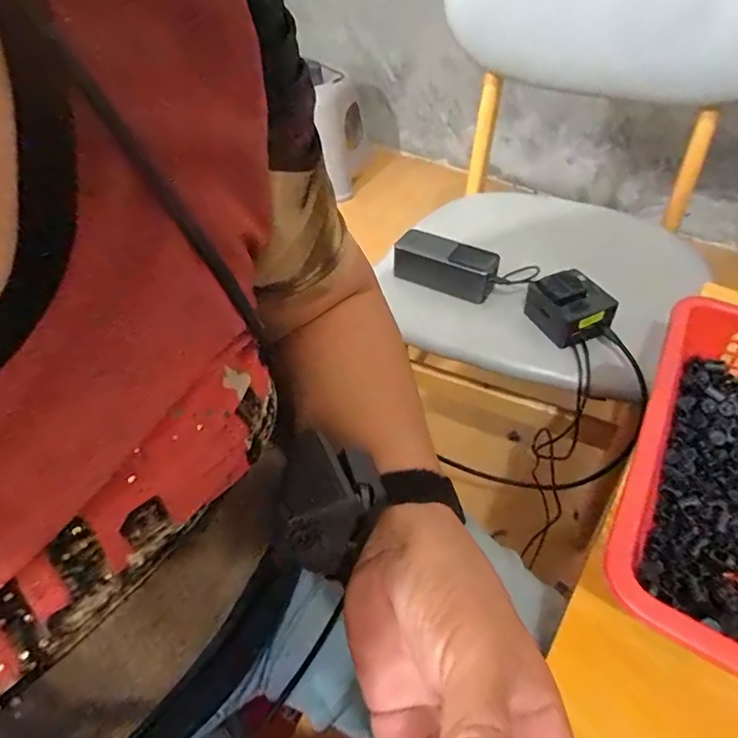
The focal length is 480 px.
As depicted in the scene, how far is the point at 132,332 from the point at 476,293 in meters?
0.48

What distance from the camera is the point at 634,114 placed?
3.850 feet

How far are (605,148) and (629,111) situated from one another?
12.5cm

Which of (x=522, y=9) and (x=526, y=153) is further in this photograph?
(x=526, y=153)

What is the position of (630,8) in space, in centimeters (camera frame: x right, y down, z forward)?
(38.7, -53.3, 66.4)

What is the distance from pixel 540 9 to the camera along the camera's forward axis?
771 mm

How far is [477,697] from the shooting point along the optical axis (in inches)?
6.01

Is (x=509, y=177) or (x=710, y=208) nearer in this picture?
(x=710, y=208)

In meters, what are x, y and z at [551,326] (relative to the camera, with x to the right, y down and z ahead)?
(0.209, -0.048, 0.537)

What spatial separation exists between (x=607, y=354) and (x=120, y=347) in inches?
20.41

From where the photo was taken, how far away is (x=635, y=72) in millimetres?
686

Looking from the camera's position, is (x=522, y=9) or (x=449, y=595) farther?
(x=522, y=9)

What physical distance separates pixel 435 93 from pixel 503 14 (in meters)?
0.78

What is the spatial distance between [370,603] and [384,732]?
0.146ft

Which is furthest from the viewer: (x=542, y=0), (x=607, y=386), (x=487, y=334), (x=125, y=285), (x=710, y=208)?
(x=710, y=208)

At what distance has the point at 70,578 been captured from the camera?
7.14 inches

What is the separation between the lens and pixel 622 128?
1.23 metres

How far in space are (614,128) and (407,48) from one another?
775mm

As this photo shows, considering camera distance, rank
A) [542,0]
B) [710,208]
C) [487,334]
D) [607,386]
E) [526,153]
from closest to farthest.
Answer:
[607,386], [487,334], [542,0], [710,208], [526,153]

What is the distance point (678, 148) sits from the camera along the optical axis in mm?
1108

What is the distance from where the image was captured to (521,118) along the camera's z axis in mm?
1321

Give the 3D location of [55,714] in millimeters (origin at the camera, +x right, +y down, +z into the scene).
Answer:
(-116, 128, 194)

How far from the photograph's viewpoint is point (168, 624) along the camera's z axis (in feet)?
0.72
